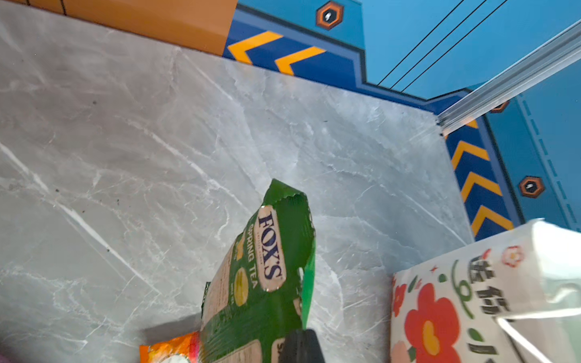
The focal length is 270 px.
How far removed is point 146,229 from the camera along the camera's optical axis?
0.312m

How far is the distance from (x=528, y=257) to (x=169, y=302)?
33.6 cm

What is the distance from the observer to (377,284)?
0.424 meters

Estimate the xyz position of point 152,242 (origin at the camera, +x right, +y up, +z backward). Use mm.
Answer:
(-155, -65, -311)

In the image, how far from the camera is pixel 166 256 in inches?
12.27

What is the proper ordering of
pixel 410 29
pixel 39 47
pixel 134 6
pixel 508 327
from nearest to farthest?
pixel 508 327 < pixel 39 47 < pixel 134 6 < pixel 410 29

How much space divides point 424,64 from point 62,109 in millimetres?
591

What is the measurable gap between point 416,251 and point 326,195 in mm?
206

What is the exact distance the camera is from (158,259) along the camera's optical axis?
0.307m

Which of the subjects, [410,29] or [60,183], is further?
[410,29]

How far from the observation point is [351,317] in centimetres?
38.3

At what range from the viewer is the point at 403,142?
57.9cm

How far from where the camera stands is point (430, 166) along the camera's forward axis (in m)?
0.596

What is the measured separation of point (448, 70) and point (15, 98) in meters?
0.694

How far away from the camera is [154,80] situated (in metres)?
0.379

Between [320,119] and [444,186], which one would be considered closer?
[320,119]

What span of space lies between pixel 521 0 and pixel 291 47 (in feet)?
1.245

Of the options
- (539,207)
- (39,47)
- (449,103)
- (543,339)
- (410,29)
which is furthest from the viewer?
(449,103)

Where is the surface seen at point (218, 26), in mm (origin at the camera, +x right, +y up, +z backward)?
(-106, 215, -416)

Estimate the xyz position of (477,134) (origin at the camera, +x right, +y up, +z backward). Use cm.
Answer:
(46.9, 10.9, -65.8)

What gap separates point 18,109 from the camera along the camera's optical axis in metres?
0.302

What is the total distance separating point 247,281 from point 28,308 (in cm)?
25.0

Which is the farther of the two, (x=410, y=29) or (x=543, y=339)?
(x=410, y=29)
